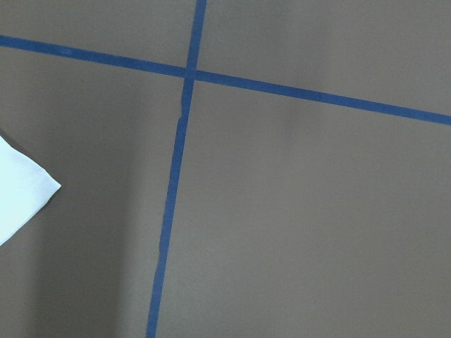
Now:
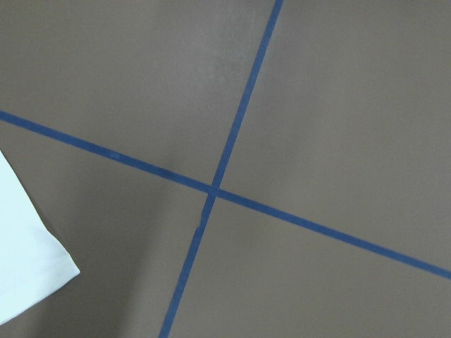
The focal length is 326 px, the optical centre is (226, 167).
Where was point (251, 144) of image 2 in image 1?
[225, 10]
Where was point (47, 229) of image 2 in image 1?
[12, 147]
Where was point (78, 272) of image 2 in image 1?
[59, 186]
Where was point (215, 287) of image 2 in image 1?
[211, 179]
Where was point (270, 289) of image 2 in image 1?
[272, 172]
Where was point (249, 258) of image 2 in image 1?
[243, 143]
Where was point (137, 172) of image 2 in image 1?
[97, 65]
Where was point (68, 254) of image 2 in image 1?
[43, 169]
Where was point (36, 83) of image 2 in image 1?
out of view
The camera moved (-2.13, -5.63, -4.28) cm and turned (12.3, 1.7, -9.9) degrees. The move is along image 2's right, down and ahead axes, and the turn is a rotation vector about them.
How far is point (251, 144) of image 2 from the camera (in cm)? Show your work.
In image 1: (225, 10)
Lens distortion: small
Without the rotation = (225, 10) rotated by (-12.3, -1.7, 9.9) degrees = (235, 90)
Shift in y = 90 - 144 = -54 px
Pixels from centre = 90 - 167 = -77 px
Depth = (focal length * move down - pixels from centre * move ahead) / shift = (326 * (-5.63) - (-77) * (-4.28)) / (-54) = (-1835.38 - 329.56) / (-54) = -2164.94 / (-54) = 40.1 cm
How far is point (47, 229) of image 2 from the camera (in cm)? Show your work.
In image 1: (12, 147)
Lens distortion: small
Without the rotation = (12, 147) rotated by (-12.3, -1.7, 9.9) degrees = (-1, 179)
Shift in y = 179 - 229 = -50 px
Pixels from centre = 179 - 167 = 12 px
Depth = (focal length * move down - pixels from centre * move ahead) / shift = (326 * (-5.63) - 12 * (-4.28)) / (-50) = (-1835.38 - (-51.36)) / (-50) = -1784.02 / (-50) = 35.7 cm
